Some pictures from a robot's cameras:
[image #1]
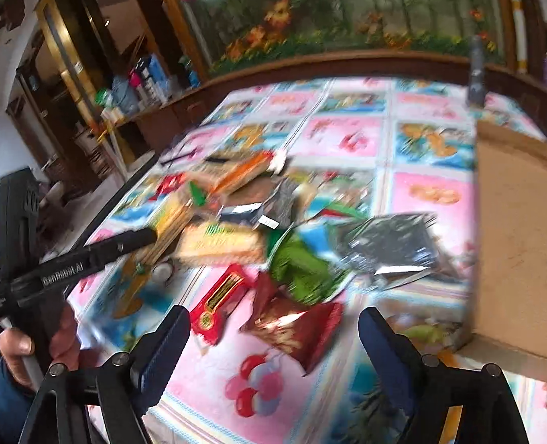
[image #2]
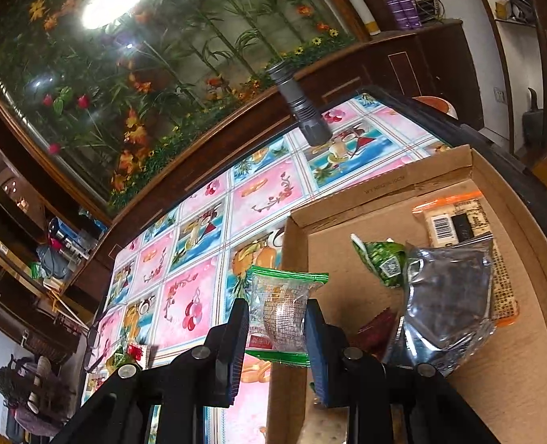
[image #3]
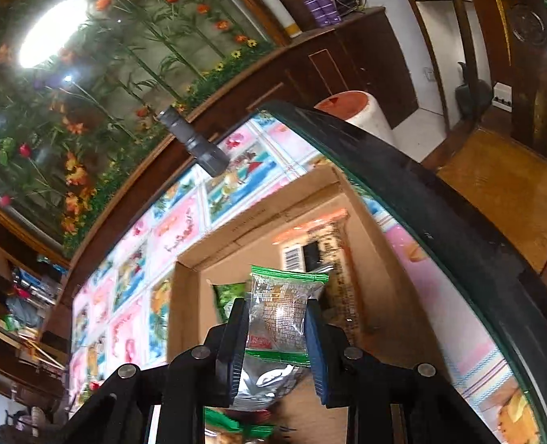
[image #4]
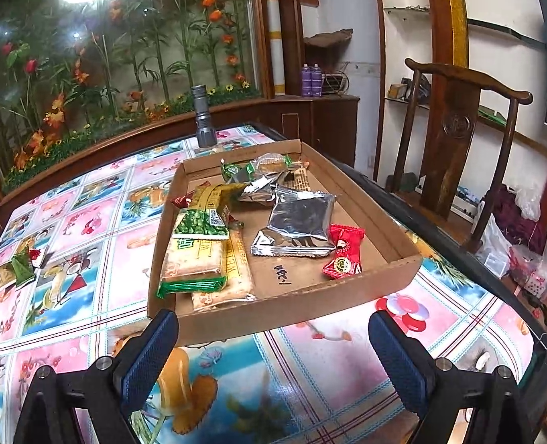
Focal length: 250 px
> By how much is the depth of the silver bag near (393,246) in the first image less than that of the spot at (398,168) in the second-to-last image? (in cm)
5.0
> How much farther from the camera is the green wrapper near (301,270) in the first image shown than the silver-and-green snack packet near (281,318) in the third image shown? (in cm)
7.3
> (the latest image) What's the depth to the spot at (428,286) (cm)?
18.0
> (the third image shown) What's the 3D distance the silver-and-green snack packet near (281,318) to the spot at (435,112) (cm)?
166.6
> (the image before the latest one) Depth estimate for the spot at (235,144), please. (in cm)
46.1
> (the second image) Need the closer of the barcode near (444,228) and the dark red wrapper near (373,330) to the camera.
dark red wrapper
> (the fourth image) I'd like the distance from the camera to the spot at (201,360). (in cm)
14.8
